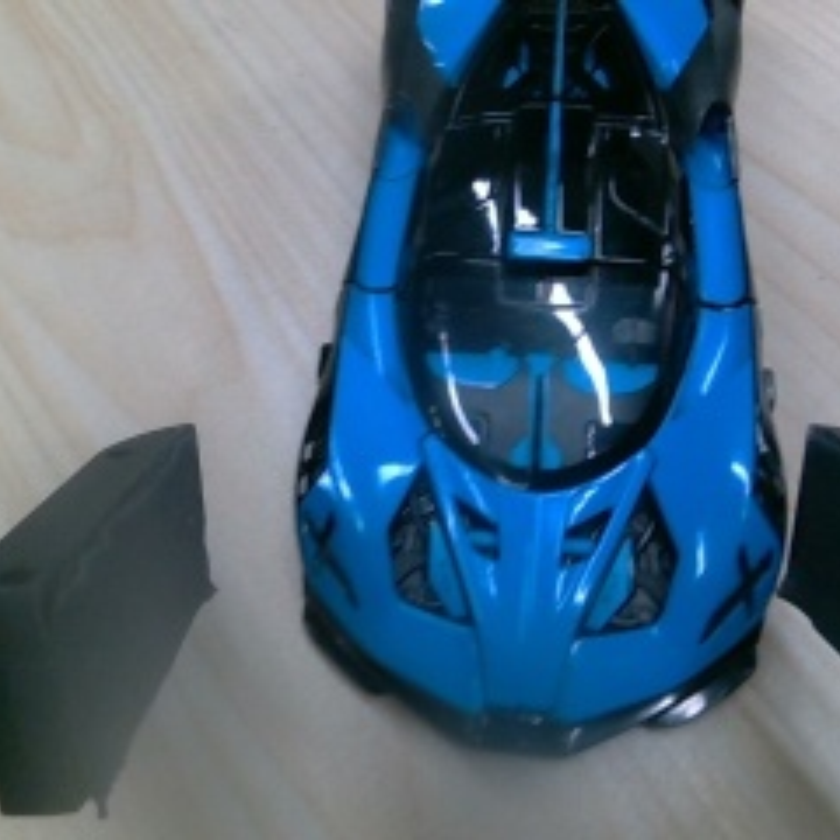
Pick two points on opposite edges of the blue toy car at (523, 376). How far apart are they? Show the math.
True size ≈ 6.5 cm
Opposite edges: (323, 376), (768, 376)
Size in pixels = 768 − 323 = 445 px
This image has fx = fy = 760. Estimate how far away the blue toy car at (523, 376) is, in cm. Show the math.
Depth = focal length × true size ÷ size in pixels = 760 × 6.5 ÷ 445 = 11.1 cm
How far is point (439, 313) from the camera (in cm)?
11.4
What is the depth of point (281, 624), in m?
0.12
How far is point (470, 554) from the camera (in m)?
0.10
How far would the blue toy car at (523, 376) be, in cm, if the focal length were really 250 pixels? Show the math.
Depth = focal length × true size ÷ size in pixels = 250 × 6.5 ÷ 445 = 3.7 cm
